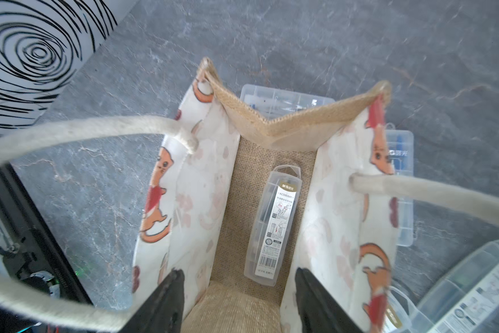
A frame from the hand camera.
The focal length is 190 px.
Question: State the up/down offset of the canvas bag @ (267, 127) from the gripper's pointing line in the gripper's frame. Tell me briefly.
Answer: Should be 54 mm up.

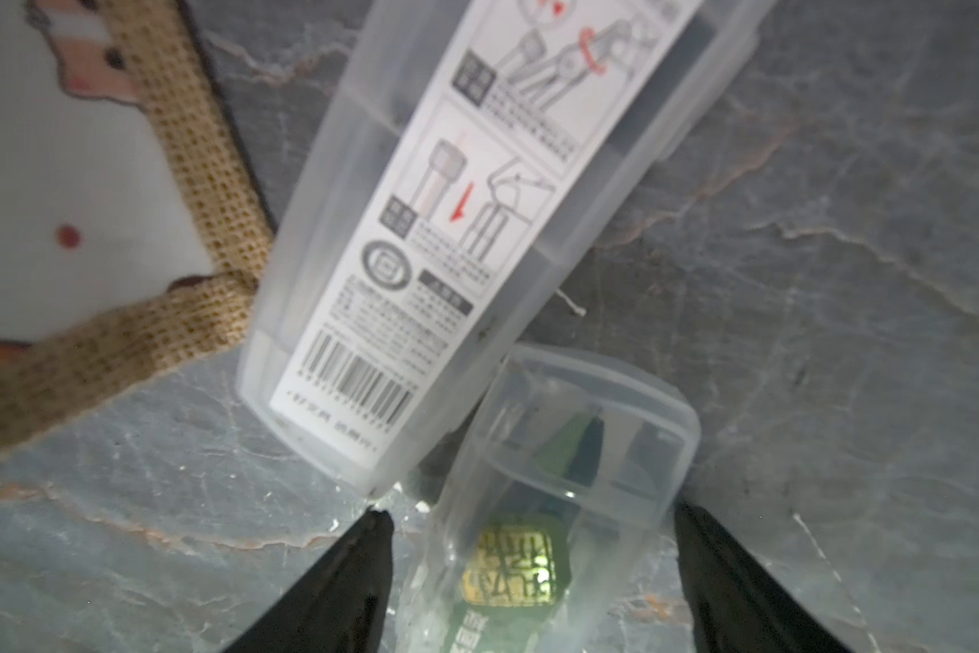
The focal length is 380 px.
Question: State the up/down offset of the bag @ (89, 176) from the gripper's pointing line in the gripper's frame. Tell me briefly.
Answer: Should be 77 mm up.

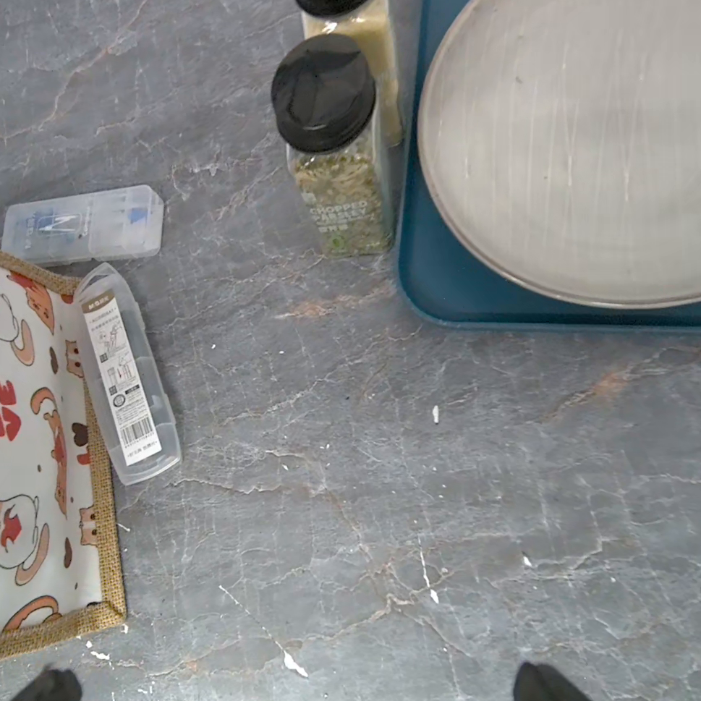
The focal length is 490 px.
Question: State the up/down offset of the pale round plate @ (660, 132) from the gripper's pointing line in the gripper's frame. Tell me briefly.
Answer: Should be 97 mm up.

